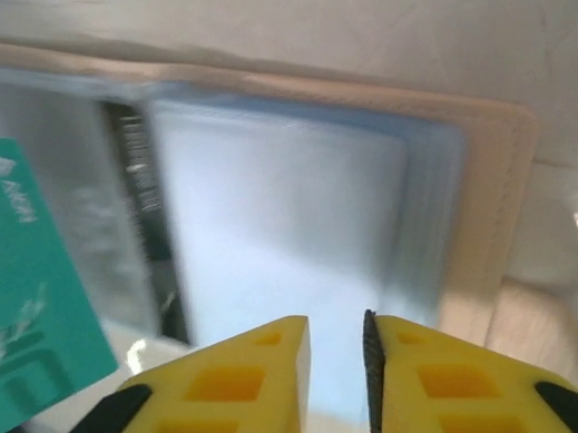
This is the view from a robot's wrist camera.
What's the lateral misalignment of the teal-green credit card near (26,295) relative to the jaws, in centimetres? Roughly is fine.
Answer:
8 cm to the left
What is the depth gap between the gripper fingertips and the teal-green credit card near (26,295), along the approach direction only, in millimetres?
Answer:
20 mm
